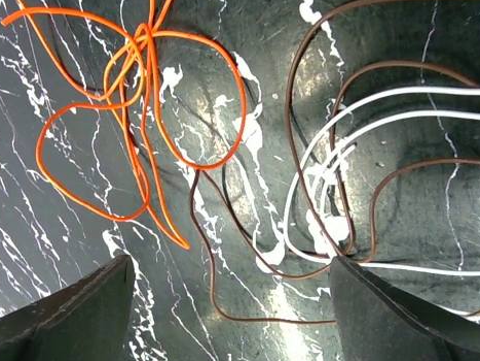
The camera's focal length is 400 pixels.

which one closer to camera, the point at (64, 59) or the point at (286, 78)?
point at (286, 78)

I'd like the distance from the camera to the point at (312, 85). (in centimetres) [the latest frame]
17.0

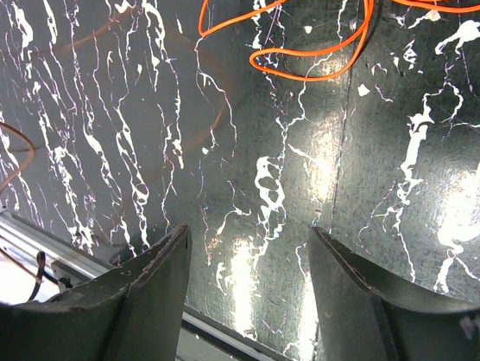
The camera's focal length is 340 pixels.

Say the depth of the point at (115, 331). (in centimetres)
6.8

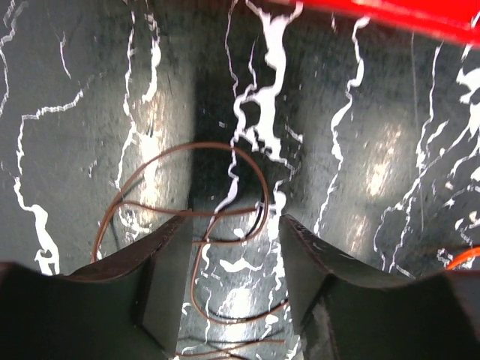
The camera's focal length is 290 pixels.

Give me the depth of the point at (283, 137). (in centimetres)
14.2

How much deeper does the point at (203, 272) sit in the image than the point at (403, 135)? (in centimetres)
3.1

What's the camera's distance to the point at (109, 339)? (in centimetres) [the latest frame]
6.1

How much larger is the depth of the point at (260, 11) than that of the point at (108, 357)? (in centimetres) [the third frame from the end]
5.4

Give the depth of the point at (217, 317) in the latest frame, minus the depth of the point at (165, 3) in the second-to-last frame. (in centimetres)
-6.4

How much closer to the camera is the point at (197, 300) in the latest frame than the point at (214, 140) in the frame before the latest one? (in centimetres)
9.2

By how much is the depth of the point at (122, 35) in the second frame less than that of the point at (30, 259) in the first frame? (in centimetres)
8.8

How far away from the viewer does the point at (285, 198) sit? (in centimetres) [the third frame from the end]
20.2

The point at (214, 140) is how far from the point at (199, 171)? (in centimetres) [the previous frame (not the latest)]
3.6

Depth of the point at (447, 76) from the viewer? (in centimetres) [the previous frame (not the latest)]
16.9

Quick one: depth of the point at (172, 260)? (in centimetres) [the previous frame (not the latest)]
11.3

